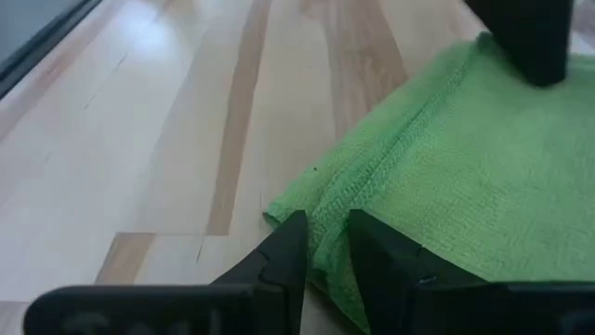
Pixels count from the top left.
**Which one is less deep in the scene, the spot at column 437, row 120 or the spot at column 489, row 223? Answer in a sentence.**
The spot at column 489, row 223 is nearer the lens.

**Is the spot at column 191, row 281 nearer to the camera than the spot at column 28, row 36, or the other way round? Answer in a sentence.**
I'd say the spot at column 191, row 281.

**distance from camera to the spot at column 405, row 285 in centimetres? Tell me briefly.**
About 6.3 cm.

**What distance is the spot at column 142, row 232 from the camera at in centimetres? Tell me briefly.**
11.3 cm from the camera.

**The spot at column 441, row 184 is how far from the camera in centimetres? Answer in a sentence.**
That's 11.3 cm.

